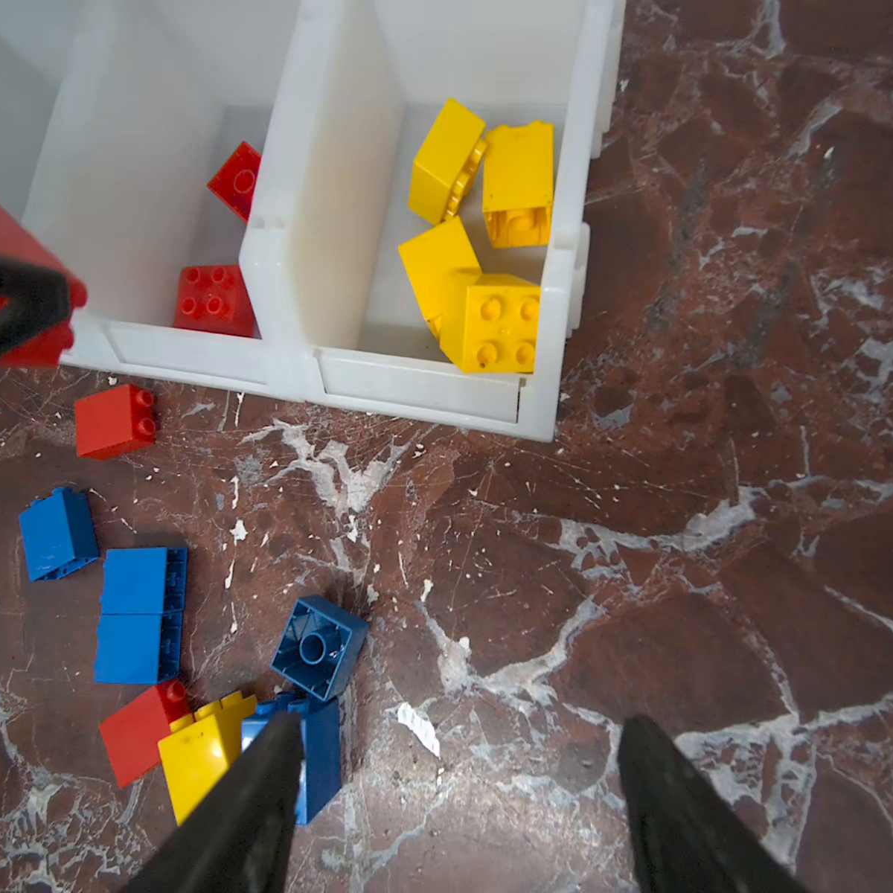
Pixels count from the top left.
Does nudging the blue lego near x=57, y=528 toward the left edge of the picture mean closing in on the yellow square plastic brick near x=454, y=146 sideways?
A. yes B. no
B
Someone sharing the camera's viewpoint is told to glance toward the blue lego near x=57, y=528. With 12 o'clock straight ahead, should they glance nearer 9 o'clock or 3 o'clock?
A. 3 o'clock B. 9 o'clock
B
